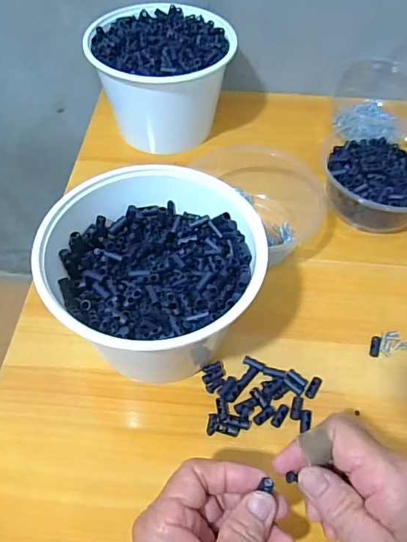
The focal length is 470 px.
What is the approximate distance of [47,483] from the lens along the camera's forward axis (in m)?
0.347

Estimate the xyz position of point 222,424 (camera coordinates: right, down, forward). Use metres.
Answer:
(0.015, 0.123, 0.373)

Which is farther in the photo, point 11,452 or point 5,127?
point 5,127

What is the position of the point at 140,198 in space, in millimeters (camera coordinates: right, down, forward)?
(-55, -64, 404)

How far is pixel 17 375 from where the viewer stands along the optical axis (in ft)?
1.306

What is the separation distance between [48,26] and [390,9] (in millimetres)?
428

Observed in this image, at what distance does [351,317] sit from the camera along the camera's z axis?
44.4cm

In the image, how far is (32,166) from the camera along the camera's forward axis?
0.810 m

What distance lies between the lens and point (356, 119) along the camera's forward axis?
0.607 metres

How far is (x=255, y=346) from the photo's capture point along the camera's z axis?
423 millimetres

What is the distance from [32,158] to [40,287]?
0.558m

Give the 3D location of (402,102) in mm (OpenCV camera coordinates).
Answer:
(259, -219, 611)

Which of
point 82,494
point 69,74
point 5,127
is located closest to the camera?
point 82,494

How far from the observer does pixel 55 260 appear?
0.356m

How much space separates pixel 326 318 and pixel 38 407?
0.268 meters

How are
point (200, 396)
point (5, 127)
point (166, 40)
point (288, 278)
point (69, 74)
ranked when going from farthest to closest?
point (5, 127) > point (69, 74) > point (166, 40) > point (288, 278) > point (200, 396)

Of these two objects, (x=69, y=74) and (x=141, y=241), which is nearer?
(x=141, y=241)

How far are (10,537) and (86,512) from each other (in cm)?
5.3

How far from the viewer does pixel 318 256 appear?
48.4cm

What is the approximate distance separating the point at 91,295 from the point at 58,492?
0.149 m

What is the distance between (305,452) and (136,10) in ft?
1.721

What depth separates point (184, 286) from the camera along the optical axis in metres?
0.373

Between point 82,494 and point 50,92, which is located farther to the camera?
point 50,92
